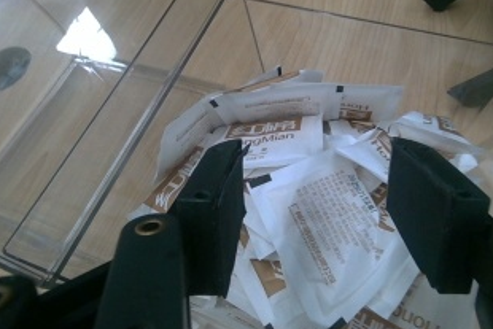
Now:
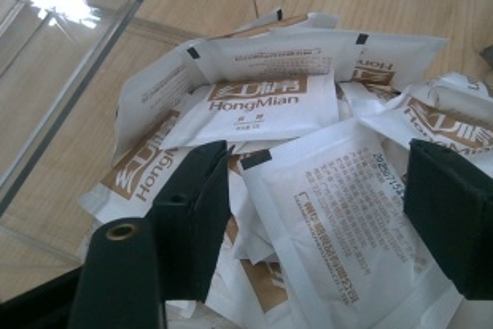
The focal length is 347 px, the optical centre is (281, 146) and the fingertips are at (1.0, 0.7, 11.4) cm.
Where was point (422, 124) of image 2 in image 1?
[386, 151]
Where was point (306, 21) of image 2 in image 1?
[297, 77]
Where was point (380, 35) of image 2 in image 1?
[353, 86]
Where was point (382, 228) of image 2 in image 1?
[354, 229]
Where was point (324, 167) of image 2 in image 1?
[310, 185]
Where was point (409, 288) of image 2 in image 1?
[371, 271]
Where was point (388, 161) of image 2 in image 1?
[360, 180]
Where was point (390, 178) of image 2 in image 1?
[360, 193]
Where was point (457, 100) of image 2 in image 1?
[412, 133]
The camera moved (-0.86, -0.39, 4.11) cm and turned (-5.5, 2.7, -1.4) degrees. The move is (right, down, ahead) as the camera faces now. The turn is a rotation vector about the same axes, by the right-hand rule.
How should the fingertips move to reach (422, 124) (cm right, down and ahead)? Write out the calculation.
Same point in image 1: (386, 151)
Lens distortion: small
With the camera's turn undone = (386, 151) rotated by (5.5, -2.7, 1.4) degrees = (369, 120)
Parallax in x = 369 − 422 = -53 px
Pixels from centre = 369 − 281 = 88 px
Depth = (focal length × move right − pixels from centre × move ahead) ÷ parallax = (347 × (-0.86) − 88 × 4.11) ÷ (-53) = (-298.42 − 361.68) ÷ (-53) = -660.1 ÷ (-53) = 12.5 cm
Right of the camera = (x − centre x) × depth ÷ focal length = (422 − 281) × 12.5 ÷ 347 = 5.1 cm
Down from the camera = (y − centre y) × depth ÷ focal length = (124 − 146) × 12.5 ÷ 347 = -0.8 cm
From the fingertips = (right, down, depth) − fingertips = (5.1, -0.8, 12.5) − (1.0, 0.7, 11.4) = (4.1, -1.5, 1.1) cm
Between the fingers? no
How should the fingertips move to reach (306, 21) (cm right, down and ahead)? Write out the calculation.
Same point in image 1: (297, 77)
Lens distortion: small
With the camera's turn undone = (297, 77) rotated by (5.5, -2.7, 1.4) degrees = (283, 42)
Parallax in x = 283 − 306 = -23 px
Pixels from centre = 283 − 281 = 2 px
Depth = (focal length × move right − pixels from centre × move ahead) ÷ parallax = (347 × (-0.86) − 2 × 4.11) ÷ (-23) = (-298.42 − 8.22) ÷ (-23) = -306.64 ÷ (-23) = 13.3 cm
Right of the camera = (x − centre x) × depth ÷ focal length = (306 − 281) × 13.3 ÷ 347 = 1.0 cm
Down from the camera = (y − centre y) × depth ÷ focal length = (21 − 146) × 13.3 ÷ 347 = -4.8 cm
From the fingertips = (right, down, depth) − fingertips = (1.0, -4.8, 13.3) − (1.0, 0.7, 11.4) = (0.0, -5.5, 1.9) cm
Between the fingers? no
